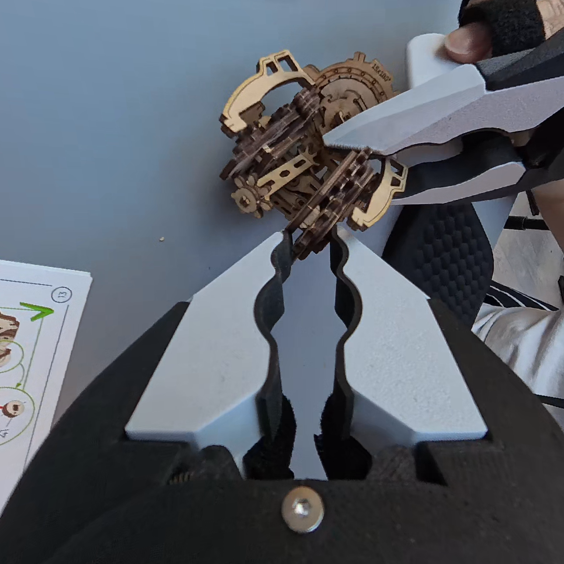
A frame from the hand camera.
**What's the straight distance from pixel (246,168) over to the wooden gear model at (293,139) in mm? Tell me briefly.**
About 22 mm, straight-line.

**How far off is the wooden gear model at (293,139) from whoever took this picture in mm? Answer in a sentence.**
That's 140 mm.

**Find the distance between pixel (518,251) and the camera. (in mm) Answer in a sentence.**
The depth is 2341 mm.

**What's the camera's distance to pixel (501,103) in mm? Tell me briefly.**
125 mm or so.

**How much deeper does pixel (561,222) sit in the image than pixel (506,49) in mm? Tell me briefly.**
Just about 231 mm.

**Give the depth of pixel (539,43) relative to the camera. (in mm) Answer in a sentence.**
That's 121 mm.

